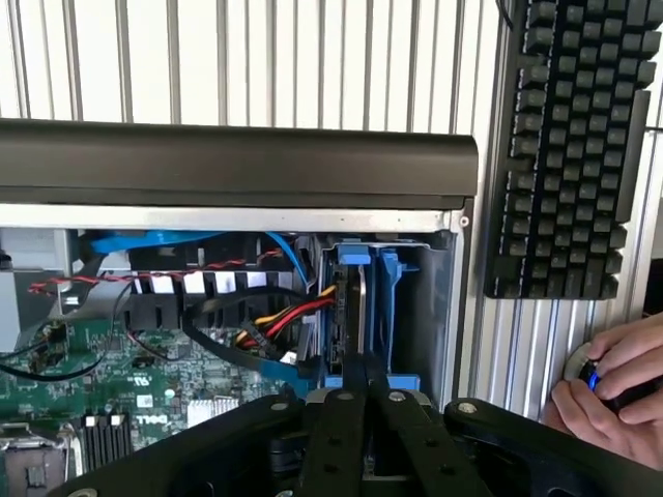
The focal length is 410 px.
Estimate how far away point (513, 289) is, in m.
0.362
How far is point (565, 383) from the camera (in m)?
0.411
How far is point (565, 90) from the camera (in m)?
0.329
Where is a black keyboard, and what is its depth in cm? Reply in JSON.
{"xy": [576, 106], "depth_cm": 33.5}
